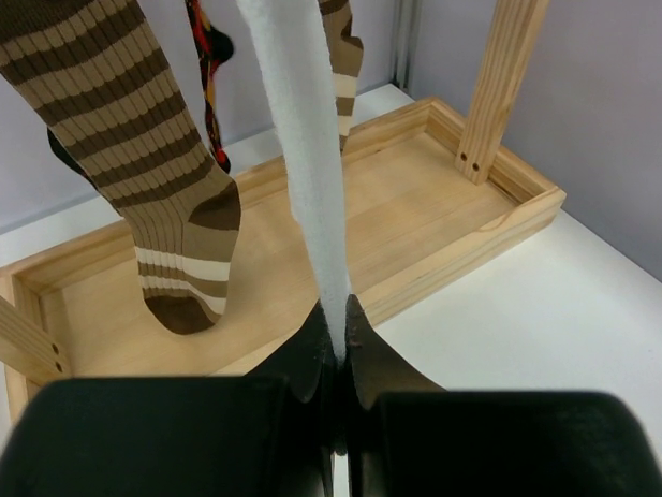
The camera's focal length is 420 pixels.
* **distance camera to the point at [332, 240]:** 3.7in.
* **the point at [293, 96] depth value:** 3.0in.
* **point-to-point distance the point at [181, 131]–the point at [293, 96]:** 8.1in.
